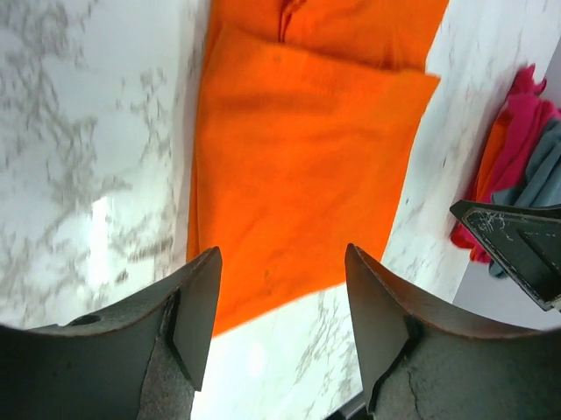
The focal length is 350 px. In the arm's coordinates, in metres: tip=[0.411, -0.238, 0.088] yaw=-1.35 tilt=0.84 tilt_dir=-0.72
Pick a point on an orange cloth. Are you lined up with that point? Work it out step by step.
Orange cloth: pixel (304, 137)
Spot straight below the gripper: (206, 209)
Gap right in the picture ≈ 0.074 m
Gap up in the picture ≈ 0.029 m
Picture right, in the arm's axes = (cos(yaw), sin(yaw)) = (cos(-1.35), sin(-1.35)) = (0.219, -0.976)
Picture up, in the arm's axes = (-sin(yaw), cos(yaw)) = (0.976, 0.219)
Move = gap right × picture right + gap up × picture up = 0.074 × (0.219, -0.976) + 0.029 × (0.976, 0.219) = (0.045, -0.066) m
Target = tip + move = (0.411, -0.238) + (0.045, -0.066) = (0.456, -0.304) m
Distance to move = √(0.045² + (-0.066)²) = 0.080 m
Lined up (within 0.02 m)? 0.080 ≥ 0.02, so no
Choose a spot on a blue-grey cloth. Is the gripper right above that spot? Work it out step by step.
Blue-grey cloth: pixel (540, 188)
Spot straight below the gripper: (206, 209)
Gap right in the picture ≈ 0.407 m
Gap up in the picture ≈ -0.070 m, ignoring height (the point only appears above the landing spot because of the viewpoint)
Picture right, in the arm's axes = (cos(yaw), sin(yaw)) = (cos(-1.35), sin(-1.35)) = (0.219, -0.976)
Picture up, in the arm's axes = (-sin(yaw), cos(yaw)) = (0.976, 0.219)
Move = gap right × picture right + gap up × picture up = 0.407 × (0.219, -0.976) + (-0.070) × (0.976, 0.219) = (0.021, -0.413) m
Target = tip + move = (0.411, -0.238) + (0.021, -0.413) = (0.432, -0.651) m
Distance to move = √(0.021² + (-0.413)²) = 0.414 m
Lined up (within 0.02 m)? 0.414 ≥ 0.02, so no
